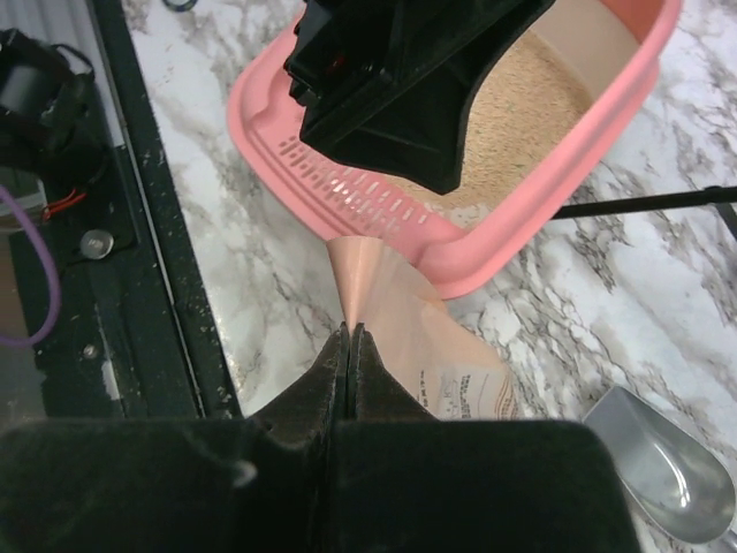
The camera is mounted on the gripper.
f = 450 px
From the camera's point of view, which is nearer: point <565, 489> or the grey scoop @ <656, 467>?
point <565, 489>
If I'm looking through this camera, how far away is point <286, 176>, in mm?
363 mm
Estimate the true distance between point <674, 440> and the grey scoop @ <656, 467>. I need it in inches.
1.3 in
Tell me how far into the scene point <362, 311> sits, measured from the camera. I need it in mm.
149 mm
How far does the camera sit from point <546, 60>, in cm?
49.4 cm
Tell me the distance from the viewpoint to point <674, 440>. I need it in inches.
15.8 in
